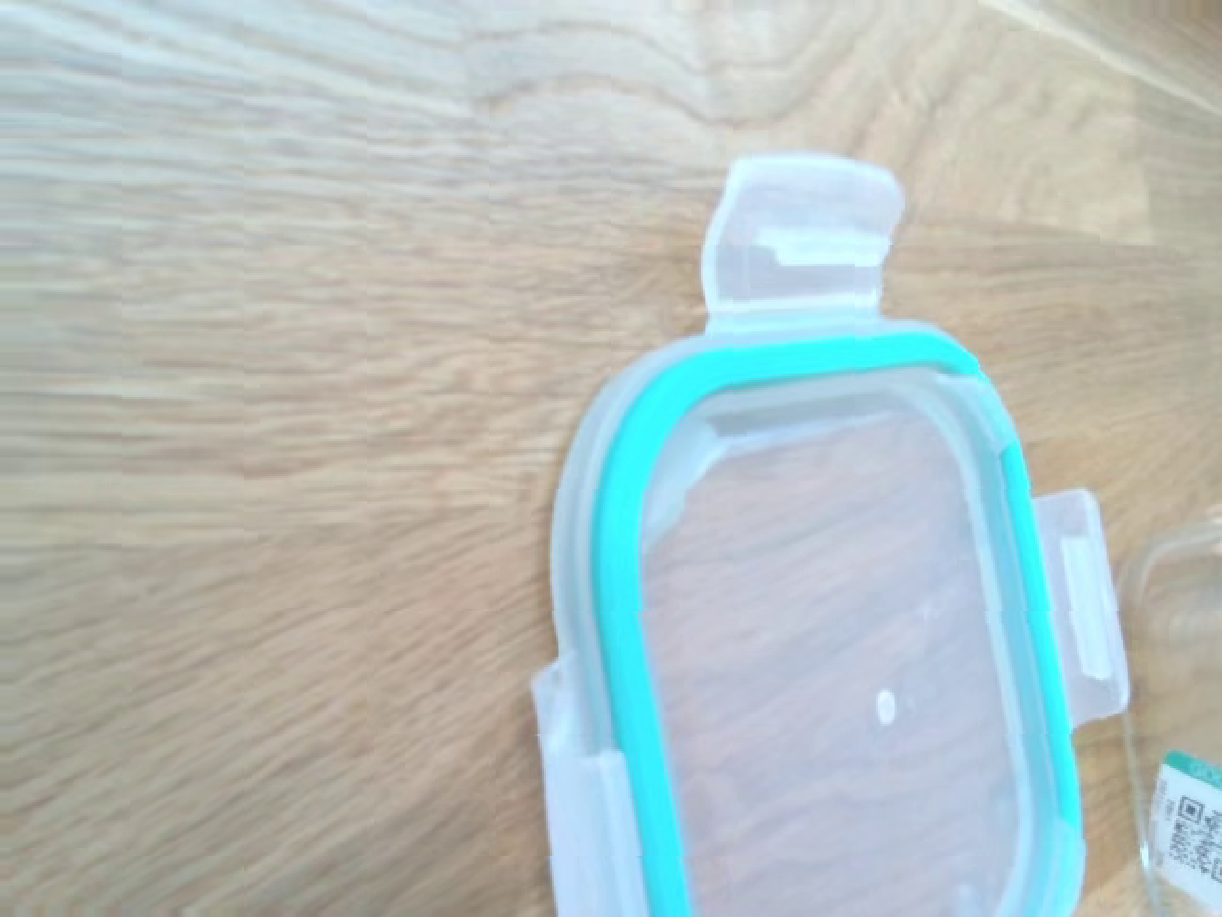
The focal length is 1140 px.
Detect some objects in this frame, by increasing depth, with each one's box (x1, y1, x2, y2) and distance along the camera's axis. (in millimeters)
clear plastic container lid: [535, 157, 1128, 917]; 195 mm
clear plastic container lid: [1121, 518, 1222, 917]; 309 mm

